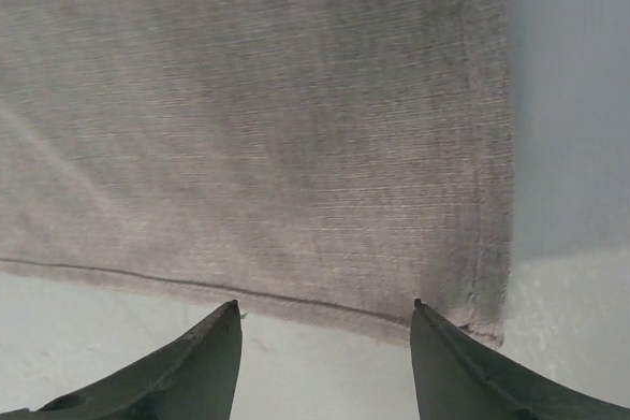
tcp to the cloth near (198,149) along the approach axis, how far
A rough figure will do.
0.05 m or so.
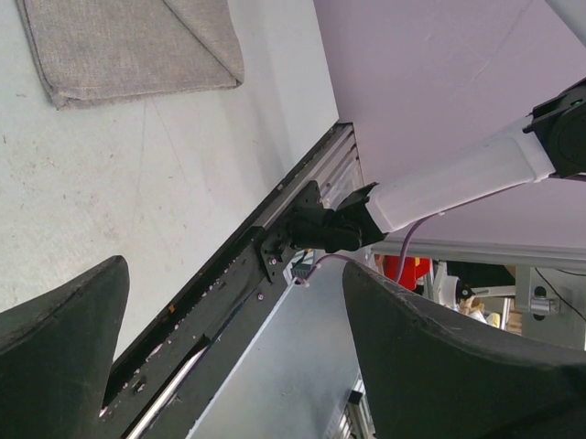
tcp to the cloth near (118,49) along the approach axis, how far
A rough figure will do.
0.28 m or so.
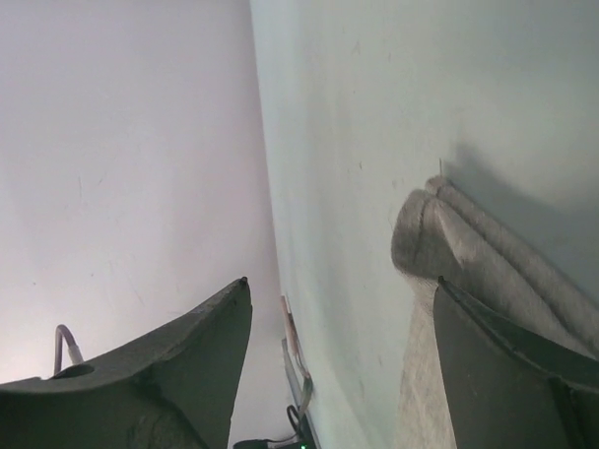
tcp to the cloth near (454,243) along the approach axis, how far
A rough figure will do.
0.01 m or so.
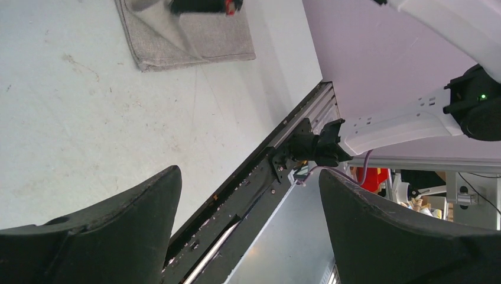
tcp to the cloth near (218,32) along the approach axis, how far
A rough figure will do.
0.36 m or so.
